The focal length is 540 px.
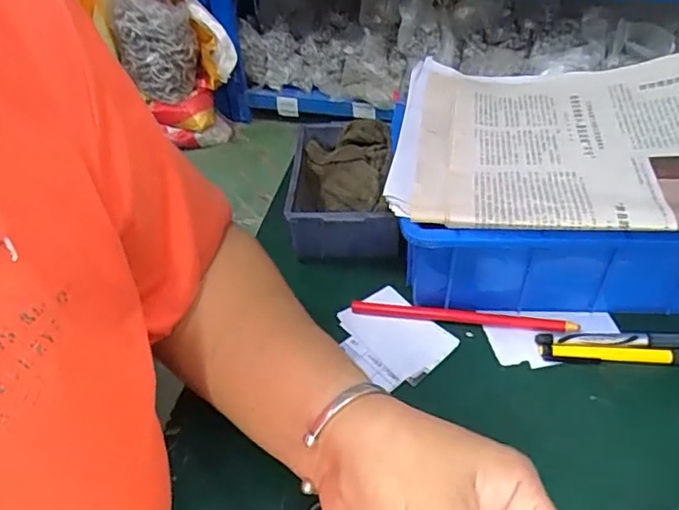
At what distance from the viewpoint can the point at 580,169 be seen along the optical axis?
38.6 centimetres

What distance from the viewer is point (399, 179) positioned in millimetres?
398

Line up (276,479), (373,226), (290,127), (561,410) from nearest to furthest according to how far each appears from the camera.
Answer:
(276,479)
(561,410)
(373,226)
(290,127)

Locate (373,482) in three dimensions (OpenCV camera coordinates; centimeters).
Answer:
(1.3, 8.5, 20.2)

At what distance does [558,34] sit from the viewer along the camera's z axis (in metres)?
2.26

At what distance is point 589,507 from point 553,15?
2.28 metres

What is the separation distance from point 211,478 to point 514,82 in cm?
41.6

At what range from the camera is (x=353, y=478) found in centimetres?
20.9

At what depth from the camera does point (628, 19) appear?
194.0cm

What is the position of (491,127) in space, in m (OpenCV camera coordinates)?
(0.127, -0.106, 0.454)

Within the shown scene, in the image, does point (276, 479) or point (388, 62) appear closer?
point (276, 479)

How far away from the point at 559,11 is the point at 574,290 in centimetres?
212.7

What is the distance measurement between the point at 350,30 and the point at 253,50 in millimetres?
502

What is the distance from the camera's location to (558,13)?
2166 millimetres

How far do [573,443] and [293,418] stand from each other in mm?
200

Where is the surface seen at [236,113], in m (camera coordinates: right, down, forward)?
(-0.467, -0.640, 2.484)

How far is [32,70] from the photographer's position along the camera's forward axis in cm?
18.4

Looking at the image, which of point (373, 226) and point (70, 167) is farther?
point (373, 226)

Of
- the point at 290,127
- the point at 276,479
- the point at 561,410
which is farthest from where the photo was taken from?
the point at 290,127

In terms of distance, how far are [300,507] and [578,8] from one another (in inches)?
90.15

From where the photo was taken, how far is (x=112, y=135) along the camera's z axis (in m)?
0.22

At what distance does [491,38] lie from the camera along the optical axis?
256.3cm

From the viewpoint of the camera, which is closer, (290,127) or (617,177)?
(617,177)
